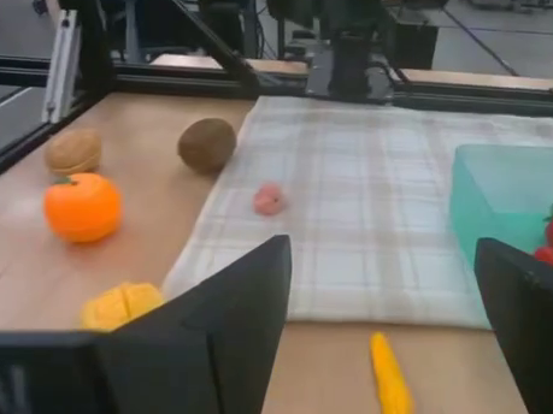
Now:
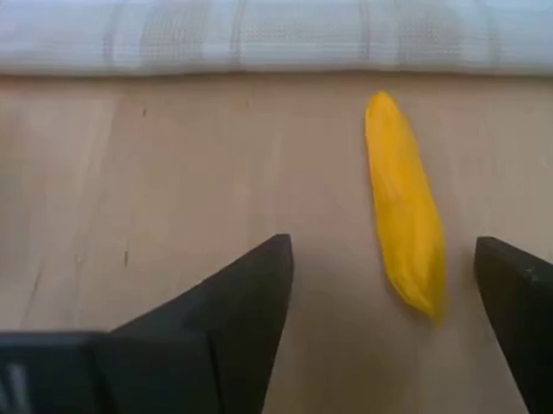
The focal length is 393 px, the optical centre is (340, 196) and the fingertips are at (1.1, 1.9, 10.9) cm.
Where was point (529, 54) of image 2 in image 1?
[442, 317]
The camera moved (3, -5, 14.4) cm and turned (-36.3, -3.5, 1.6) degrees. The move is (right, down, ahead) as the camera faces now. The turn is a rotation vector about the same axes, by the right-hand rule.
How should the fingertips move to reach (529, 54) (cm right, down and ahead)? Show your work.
Same point in image 1: (442, 317)
Lens distortion: small
With the camera's turn undone = (442, 317) rotated by (36.3, 3.5, -1.6) degrees = (470, 56)
Shift in x = 470 - 529 = -59 px
Pixels from centre = 470 - 340 = 130 px
Depth = (focal length · move right - pixels from centre · move ahead) / shift = (393 · 3 - 130 · 14.4) / (-59) = (1179 - 1872) / (-59) = -693 / (-59) = 11.7 cm
Right of the camera = (x - centre x) · depth / focal length = (529 - 340) · 11.7 / 393 = 5.6 cm
Down from the camera = (y - centre y) · depth / focal length = (54 - 196) · 11.7 / 393 = -4.2 cm
From the fingertips = (right, down, depth) - fingertips = (5.6, -4.2, 11.7) - (1.1, 1.9, 10.9) = (4.5, -6.1, 0.8) cm
Between the fingers? no
